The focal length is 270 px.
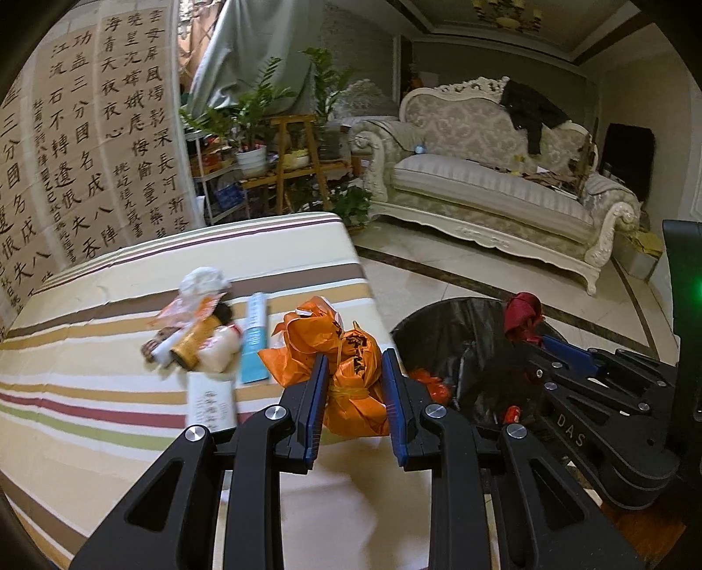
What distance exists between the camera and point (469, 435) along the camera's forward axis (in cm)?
6.5

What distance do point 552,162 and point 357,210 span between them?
146.3cm

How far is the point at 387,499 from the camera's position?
11.8cm

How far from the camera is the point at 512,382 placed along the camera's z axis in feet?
1.093

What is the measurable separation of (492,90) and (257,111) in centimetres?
172.2

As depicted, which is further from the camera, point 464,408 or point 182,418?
point 464,408

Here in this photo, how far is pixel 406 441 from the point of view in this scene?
0.070 metres

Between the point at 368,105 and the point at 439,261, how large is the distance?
263.2cm

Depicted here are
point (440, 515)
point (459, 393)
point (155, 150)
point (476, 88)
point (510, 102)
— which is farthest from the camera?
point (476, 88)

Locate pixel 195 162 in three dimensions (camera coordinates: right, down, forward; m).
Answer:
(-0.780, -0.648, 1.036)

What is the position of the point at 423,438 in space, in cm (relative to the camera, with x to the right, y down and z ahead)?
(2.1, 4.3, 7.1)

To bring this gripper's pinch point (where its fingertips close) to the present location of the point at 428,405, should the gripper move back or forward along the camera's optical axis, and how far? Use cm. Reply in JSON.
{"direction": "back", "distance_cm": 4.8}

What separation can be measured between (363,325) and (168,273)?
0.266 meters

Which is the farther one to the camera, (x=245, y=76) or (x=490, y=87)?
(x=490, y=87)

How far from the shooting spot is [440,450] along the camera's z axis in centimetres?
6.3

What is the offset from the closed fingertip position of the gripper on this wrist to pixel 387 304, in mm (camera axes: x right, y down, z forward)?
(143, 7, 1036)

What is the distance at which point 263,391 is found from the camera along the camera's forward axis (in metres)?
0.176

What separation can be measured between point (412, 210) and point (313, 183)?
1.996 feet

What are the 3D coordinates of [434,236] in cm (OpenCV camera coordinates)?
(50.7, -36.3, 162.6)

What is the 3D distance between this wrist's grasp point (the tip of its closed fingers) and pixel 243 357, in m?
0.107

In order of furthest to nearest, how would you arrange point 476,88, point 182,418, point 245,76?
point 476,88 > point 245,76 > point 182,418

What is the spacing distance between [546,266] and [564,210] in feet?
1.513

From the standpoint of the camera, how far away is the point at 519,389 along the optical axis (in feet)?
1.075

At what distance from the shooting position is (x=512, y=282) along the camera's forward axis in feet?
4.198

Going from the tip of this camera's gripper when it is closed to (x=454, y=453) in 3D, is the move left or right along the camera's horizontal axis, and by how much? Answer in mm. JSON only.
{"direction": "right", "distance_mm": 27}

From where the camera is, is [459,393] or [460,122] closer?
[459,393]

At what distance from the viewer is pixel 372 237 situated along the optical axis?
1614mm
